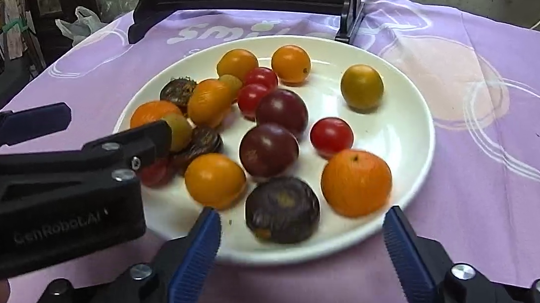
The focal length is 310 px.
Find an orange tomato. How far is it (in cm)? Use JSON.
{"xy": [289, 61], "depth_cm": 28.8}
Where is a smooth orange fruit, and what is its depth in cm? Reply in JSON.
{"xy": [355, 179], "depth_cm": 17.4}
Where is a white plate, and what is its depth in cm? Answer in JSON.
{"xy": [399, 132], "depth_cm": 23.9}
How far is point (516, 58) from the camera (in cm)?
33.0
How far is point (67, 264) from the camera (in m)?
0.162
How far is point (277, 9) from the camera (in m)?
0.409
